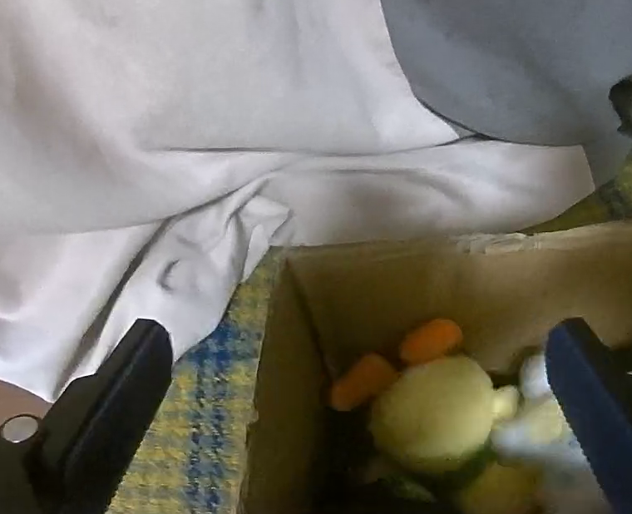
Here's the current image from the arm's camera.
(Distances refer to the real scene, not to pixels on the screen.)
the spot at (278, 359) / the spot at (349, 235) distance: 21 centimeters
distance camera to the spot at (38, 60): 26 centimeters
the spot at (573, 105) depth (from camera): 33 centimeters
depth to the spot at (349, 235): 41 centimeters
